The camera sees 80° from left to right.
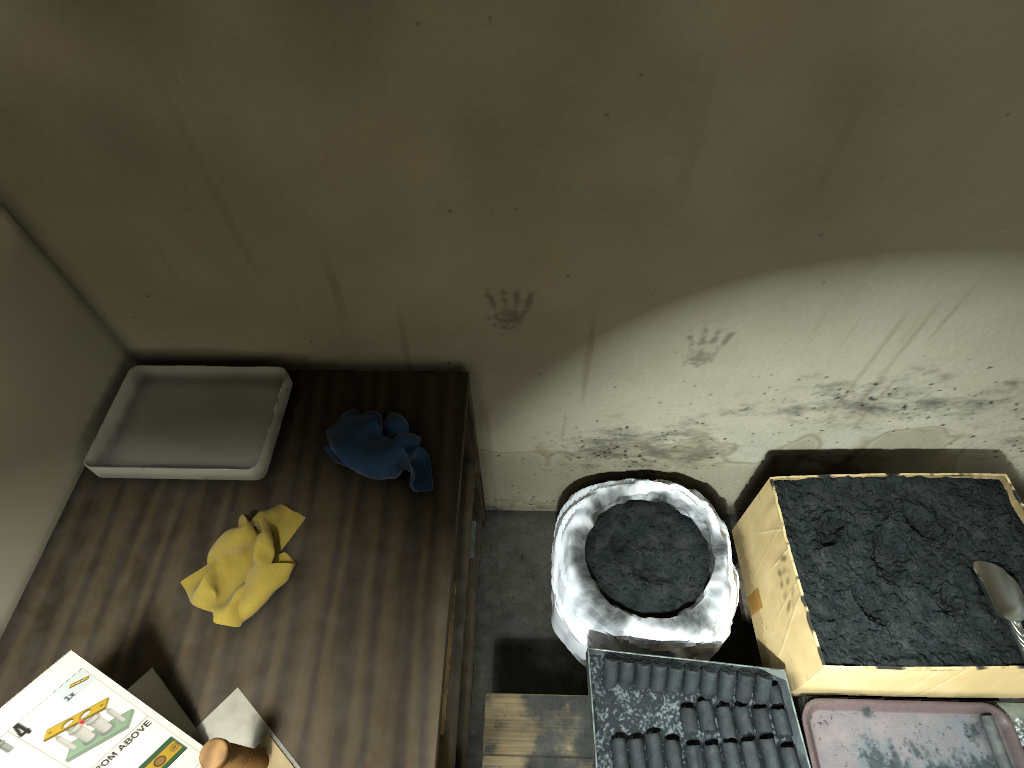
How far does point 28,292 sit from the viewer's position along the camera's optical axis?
1.141 meters

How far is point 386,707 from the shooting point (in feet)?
3.313

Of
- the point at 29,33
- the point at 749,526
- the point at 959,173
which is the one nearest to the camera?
the point at 29,33

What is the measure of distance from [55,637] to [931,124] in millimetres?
1675

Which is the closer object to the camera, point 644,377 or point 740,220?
point 740,220

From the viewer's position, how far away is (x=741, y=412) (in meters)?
1.556

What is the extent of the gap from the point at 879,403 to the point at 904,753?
766mm

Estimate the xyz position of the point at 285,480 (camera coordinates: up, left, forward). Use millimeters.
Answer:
(-199, 467, 1256)

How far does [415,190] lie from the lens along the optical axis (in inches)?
40.59

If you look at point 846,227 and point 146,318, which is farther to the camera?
point 146,318

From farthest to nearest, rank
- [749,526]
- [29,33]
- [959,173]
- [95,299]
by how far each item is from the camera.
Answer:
1. [749,526]
2. [95,299]
3. [959,173]
4. [29,33]

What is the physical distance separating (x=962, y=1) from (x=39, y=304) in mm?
1566

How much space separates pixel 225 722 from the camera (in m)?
1.000

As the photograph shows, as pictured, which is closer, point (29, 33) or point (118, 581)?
point (29, 33)

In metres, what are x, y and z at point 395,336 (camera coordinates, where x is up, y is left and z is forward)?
(0.105, 0.258, 1.347)

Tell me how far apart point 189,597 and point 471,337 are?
740 mm

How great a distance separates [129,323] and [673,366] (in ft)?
3.995

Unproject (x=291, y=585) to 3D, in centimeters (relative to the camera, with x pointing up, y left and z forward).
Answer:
(-37.4, 40.9, 113.0)

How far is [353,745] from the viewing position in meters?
0.979

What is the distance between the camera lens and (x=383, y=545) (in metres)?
1.172

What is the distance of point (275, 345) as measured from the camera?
1.384 m

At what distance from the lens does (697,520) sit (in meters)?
1.651

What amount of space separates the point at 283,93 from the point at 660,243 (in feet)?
2.187
